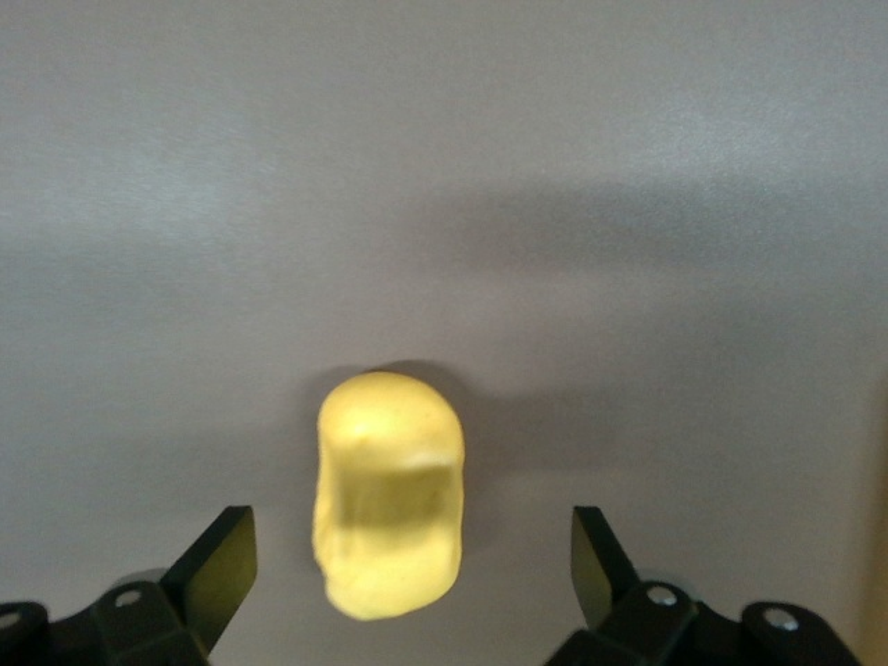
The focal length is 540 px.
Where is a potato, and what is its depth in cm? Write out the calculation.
Pixel: (389, 493)
Edge pixels: (388, 372), (388, 618)
Apparent size = 618 - 372 = 246 px
Physical size ~ 8.7 cm
Depth = focal length * physical size / apparent size = 540 * 8.7 / 246 = 19.1 cm
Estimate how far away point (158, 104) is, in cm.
18.9
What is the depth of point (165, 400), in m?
0.213
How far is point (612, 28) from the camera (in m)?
0.186
